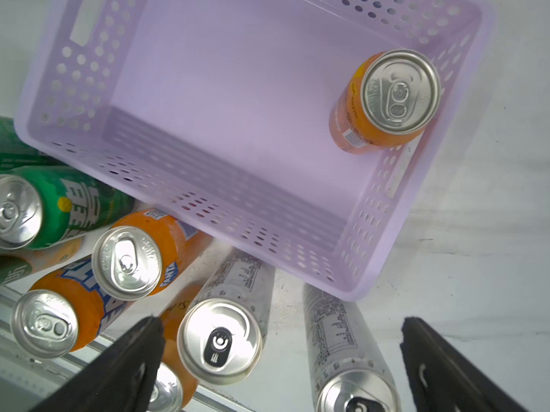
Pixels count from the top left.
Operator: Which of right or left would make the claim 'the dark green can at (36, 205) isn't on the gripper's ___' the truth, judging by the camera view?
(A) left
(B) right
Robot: B
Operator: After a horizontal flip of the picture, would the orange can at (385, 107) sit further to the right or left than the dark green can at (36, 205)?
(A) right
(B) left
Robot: B
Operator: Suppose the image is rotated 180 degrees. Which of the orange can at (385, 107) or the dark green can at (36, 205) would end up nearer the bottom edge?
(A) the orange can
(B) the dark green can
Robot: A
